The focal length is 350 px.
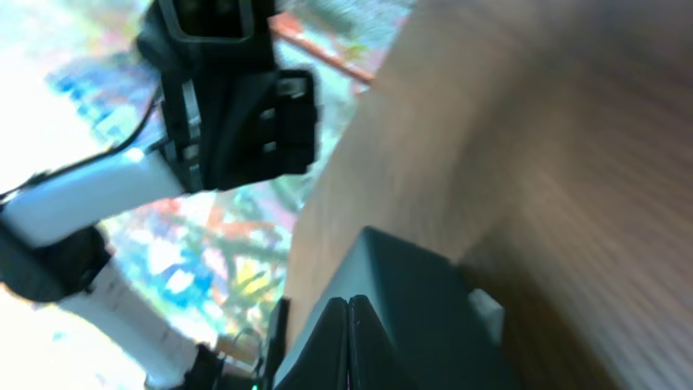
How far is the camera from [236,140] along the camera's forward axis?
0.643 feet

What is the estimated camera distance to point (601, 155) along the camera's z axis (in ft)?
0.65

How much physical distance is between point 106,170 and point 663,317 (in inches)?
15.38

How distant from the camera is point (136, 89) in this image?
1.12 meters

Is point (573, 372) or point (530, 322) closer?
point (573, 372)

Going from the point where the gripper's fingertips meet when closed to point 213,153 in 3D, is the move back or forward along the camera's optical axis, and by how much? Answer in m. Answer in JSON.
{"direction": "forward", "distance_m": 0.094}

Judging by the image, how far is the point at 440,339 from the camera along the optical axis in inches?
7.06

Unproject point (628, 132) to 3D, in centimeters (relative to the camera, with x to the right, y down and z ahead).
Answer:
(15.5, -3.3, 18.9)

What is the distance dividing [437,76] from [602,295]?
0.37m

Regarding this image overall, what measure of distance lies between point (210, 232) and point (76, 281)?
886 mm

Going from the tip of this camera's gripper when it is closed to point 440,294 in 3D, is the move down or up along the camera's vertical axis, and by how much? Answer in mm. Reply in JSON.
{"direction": "down", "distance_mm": 28}

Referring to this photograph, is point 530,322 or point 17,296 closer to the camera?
point 530,322

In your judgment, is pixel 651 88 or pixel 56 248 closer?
pixel 651 88

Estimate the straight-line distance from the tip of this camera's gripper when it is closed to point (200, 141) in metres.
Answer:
0.13

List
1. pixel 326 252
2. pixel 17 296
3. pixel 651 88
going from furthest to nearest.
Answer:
pixel 326 252
pixel 17 296
pixel 651 88

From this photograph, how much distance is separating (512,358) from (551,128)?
0.15 metres

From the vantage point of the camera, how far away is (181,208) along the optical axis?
1212 millimetres

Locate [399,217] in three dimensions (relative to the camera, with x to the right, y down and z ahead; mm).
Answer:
(65, 28, 409)

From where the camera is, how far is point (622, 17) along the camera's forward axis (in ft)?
0.73

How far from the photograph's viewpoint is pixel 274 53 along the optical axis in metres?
0.21

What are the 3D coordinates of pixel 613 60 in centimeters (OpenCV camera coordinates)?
(16.8, -8.3, 21.7)

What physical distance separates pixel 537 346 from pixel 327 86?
102.1 cm

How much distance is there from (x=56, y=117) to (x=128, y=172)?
3.634 feet

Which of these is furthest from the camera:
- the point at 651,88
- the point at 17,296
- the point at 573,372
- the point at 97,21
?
the point at 97,21

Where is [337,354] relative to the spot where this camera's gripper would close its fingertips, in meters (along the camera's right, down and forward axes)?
(-0.001, -0.005, -0.029)

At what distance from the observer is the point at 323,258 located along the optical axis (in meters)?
0.62

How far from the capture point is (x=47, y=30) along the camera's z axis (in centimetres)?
104.3
